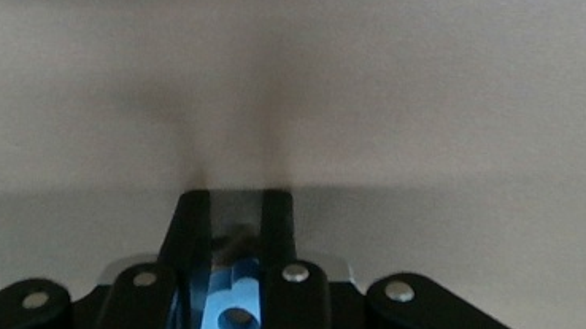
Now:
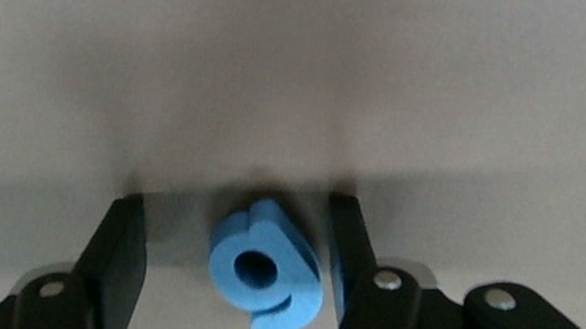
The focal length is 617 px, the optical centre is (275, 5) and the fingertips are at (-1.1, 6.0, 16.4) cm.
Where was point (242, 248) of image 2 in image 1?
[226, 304]
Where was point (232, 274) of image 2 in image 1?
out of view
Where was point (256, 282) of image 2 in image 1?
out of view
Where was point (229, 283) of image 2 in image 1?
out of view
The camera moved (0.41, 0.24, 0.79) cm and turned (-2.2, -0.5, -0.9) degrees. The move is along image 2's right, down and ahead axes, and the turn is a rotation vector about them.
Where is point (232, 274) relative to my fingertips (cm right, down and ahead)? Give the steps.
In image 1: out of view, so can't triangulate
Depth by eye ~ 14.6 cm
Right of the camera = (x - centre x) * depth / focal length = (232 - 275) * 14.6 / 617 = -1.0 cm
Down from the camera = (y - centre y) * depth / focal length = (274 - 5) * 14.6 / 617 = 6.4 cm
From the fingertips = (right, down, depth) - fingertips = (-1.0, 6.4, 14.6) - (-1.1, 6.0, 16.4) = (0.1, 0.4, -1.8) cm
Between the fingers? yes
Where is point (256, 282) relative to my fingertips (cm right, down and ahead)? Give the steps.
In image 1: out of view, so can't triangulate
Depth by eye ~ 14.9 cm
Right of the camera = (x - centre x) * depth / focal length = (256 - 275) * 14.9 / 617 = -0.5 cm
Down from the camera = (y - centre y) * depth / focal length = (282 - 5) * 14.9 / 617 = 6.7 cm
From the fingertips = (right, down, depth) - fingertips = (-0.5, 6.7, 14.9) - (-1.1, 6.0, 16.4) = (0.6, 0.7, -1.5) cm
Between the fingers? yes
